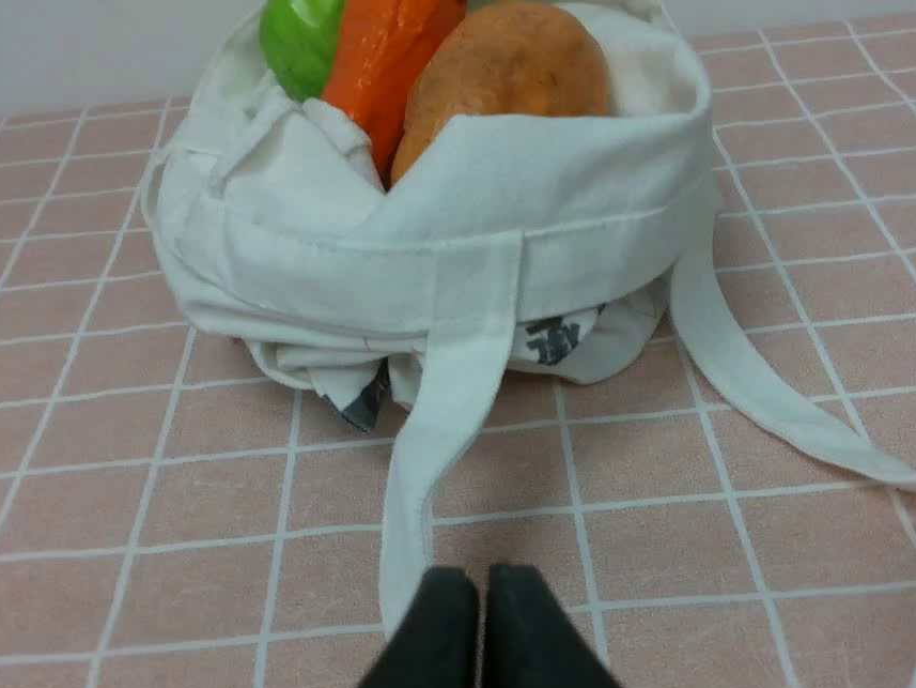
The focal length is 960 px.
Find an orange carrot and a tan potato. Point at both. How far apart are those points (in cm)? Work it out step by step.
Orange carrot: at (377, 49), depth: about 32.0 cm
Tan potato: at (521, 62), depth: about 29.3 cm
Gap in the image plane: about 4.8 cm
Depth gap = 32.0 - 29.3 = 2.7 cm
Straight-line distance = sqrt(gap in the image plane^2 + depth gap^2) = sqrt(4.8^2 + 2.7^2) = 5.5 cm
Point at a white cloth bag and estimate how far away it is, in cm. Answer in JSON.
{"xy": [544, 220], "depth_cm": 27.1}
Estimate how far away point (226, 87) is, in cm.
37.7
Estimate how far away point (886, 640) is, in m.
0.26
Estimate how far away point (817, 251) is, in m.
0.40
